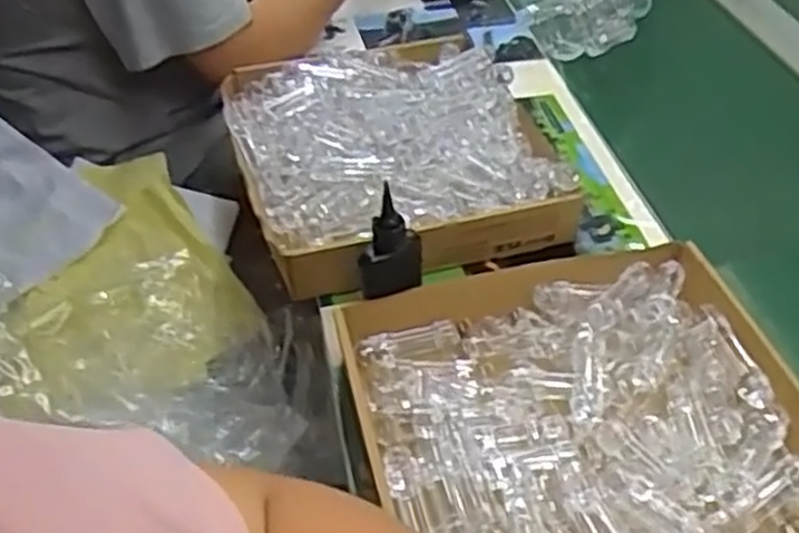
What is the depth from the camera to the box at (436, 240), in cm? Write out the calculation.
Edges: (251, 207), (549, 142)
Physical size across the view ≈ 29.9 cm
Size in pixels = √((549 − 251)² + (207 − 142)²) = 305 px
Focal length ≈ 820 px
Distance = focal length × physical size / size in pixels = 820 × 29.9 / 305 = 80.4 cm
